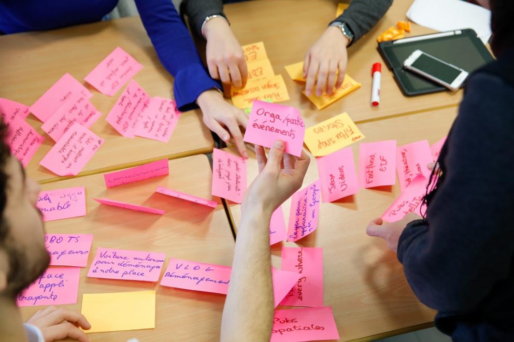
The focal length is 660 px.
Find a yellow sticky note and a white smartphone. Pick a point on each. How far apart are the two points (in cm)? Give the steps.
Yellow sticky note: pixel (119, 311), depth ≈ 108.8 cm
White smartphone: pixel (436, 70), depth ≈ 143.3 cm
Difference across the image ≈ 76.0 cm
Depth difference = 143.3 − 108.8 = 34.5 cm
Total distance = √(difference across the image² + depth difference²) = √(76.0² + 34.5²) = 83.5 cm
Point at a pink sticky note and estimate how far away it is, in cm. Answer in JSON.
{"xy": [127, 265], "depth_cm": 113.7}
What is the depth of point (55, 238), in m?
1.17
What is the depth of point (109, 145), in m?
1.32
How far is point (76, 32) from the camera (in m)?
1.56
